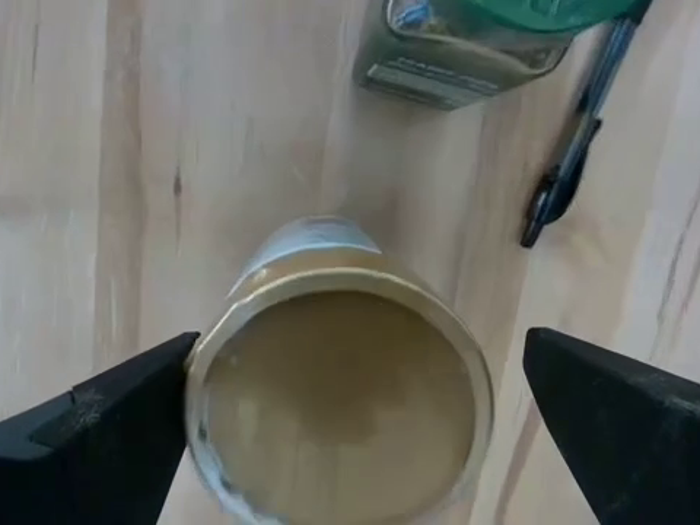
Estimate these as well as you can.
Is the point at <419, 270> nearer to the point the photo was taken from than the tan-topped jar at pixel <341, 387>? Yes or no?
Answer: no
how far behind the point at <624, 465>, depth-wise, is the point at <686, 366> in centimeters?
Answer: 14.4 centimetres
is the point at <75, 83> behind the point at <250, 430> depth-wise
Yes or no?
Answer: yes
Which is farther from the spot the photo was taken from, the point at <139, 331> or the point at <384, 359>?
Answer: the point at <139, 331>
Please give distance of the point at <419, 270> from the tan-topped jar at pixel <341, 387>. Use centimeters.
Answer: 11.7 centimetres
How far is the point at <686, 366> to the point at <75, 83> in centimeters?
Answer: 28.5 centimetres
